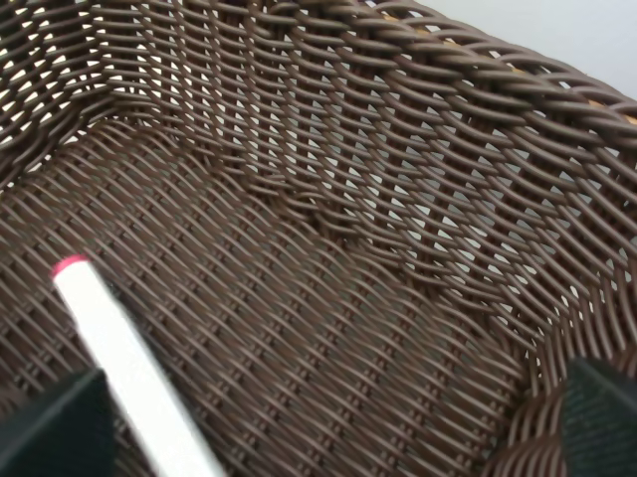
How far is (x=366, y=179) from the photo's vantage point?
300 mm

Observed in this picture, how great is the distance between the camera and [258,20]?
0.282 metres

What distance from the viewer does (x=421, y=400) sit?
0.931 ft

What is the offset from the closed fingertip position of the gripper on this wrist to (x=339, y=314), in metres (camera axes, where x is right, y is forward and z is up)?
(0.008, 0.189, -0.006)

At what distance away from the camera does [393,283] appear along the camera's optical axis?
320 mm

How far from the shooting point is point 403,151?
28.0cm

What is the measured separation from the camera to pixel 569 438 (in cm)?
11.5

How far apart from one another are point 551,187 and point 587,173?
0.020 metres

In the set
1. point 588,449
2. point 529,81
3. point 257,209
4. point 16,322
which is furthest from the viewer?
point 257,209

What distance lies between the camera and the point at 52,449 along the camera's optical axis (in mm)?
95

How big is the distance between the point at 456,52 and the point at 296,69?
0.279ft

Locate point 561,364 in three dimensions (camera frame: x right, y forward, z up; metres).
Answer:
(0.106, 0.261, -0.052)

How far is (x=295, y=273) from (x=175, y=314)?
0.215 feet

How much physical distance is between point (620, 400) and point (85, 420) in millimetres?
90

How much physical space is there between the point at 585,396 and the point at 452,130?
169 mm

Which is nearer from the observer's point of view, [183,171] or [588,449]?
[588,449]

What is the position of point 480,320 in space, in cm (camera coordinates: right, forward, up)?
(8.4, 30.7, -4.0)

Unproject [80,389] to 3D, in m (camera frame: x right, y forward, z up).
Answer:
(-0.042, 0.107, -0.026)

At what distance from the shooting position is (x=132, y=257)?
31.7 centimetres

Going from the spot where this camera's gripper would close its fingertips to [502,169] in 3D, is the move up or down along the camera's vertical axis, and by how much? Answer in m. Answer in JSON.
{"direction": "up", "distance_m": 0.062}

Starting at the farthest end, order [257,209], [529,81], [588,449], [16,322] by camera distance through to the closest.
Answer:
[257,209], [16,322], [529,81], [588,449]

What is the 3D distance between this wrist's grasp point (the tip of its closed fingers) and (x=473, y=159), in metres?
0.168

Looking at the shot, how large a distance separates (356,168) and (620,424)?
0.703 feet

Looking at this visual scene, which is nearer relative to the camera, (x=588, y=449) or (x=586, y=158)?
(x=588, y=449)

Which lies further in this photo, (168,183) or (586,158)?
(168,183)

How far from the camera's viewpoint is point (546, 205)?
0.255 m

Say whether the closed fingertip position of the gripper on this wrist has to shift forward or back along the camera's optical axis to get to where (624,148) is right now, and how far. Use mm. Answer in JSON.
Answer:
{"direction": "forward", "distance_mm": 95}
